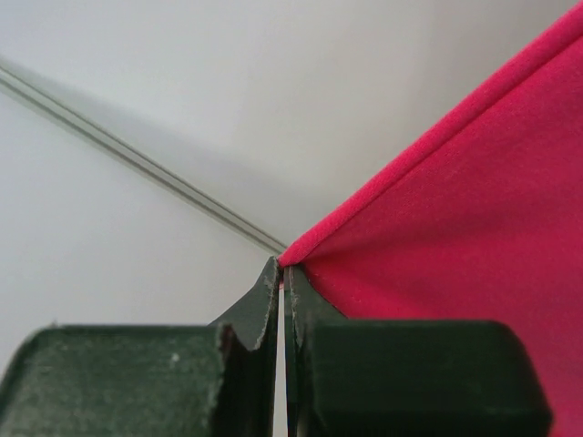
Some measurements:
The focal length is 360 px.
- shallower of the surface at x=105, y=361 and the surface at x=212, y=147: The surface at x=105, y=361.
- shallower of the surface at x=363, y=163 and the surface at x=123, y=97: The surface at x=123, y=97.
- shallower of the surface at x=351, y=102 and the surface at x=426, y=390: The surface at x=426, y=390.
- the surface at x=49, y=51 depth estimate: 57 centimeters.
